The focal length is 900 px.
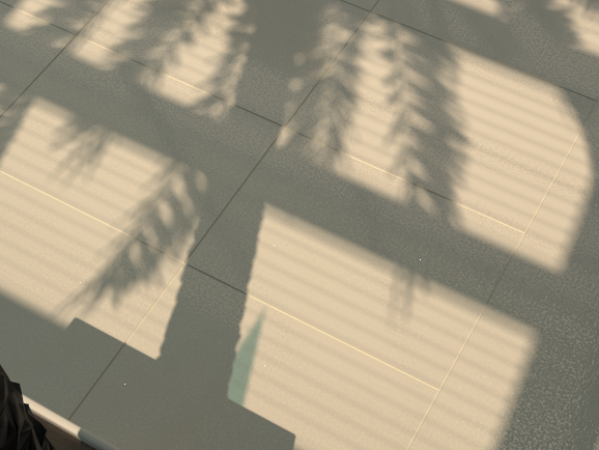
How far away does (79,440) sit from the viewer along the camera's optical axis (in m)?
2.57

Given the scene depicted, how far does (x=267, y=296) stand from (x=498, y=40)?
1.75 m

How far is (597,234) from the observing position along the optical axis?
12.4 ft

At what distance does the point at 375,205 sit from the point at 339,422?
1.00 meters

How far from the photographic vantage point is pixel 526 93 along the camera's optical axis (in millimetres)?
4215

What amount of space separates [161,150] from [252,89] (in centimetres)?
53

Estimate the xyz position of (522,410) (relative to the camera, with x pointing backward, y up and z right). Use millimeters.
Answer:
(-3313, -683, 826)

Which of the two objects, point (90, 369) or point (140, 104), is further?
point (140, 104)

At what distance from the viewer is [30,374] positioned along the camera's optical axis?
335 cm

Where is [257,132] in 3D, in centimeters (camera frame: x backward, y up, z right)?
(-406, 40, -19)

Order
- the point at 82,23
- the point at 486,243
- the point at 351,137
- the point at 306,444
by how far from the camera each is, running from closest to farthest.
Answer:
1. the point at 306,444
2. the point at 486,243
3. the point at 351,137
4. the point at 82,23

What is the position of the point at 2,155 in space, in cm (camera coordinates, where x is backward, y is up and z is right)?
(-396, 30, -129)

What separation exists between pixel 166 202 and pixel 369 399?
1.22m

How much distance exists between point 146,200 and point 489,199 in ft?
4.73

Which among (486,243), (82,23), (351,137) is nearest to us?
(486,243)

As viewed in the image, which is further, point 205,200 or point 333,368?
point 205,200

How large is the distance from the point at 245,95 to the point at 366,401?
1581 millimetres

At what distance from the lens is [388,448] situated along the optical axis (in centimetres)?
321

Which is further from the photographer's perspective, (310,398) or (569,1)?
(569,1)

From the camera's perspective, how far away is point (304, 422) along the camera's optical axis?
3.26m

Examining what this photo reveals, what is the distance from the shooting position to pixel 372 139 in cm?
405

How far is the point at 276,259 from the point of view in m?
3.68

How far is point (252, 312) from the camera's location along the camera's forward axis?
3529 millimetres
